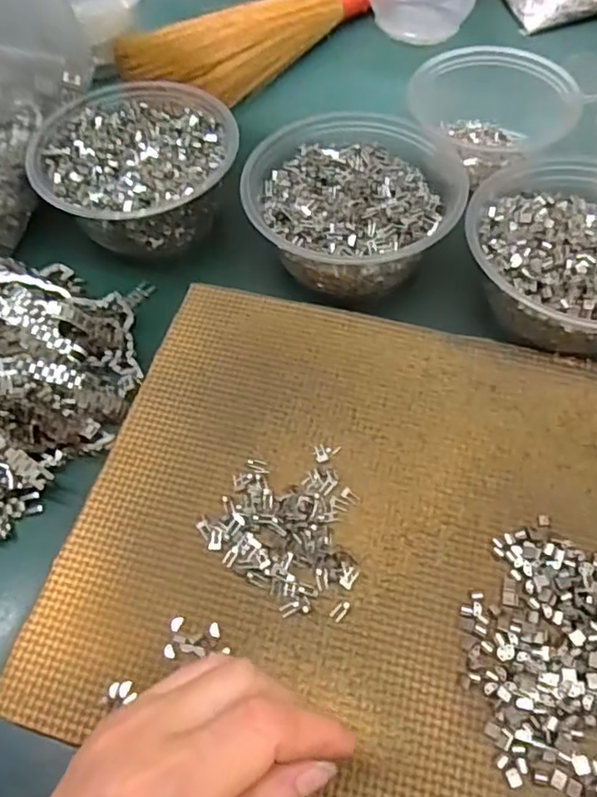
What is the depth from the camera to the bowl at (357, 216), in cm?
41.4
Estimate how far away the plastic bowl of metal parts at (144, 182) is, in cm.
44.1
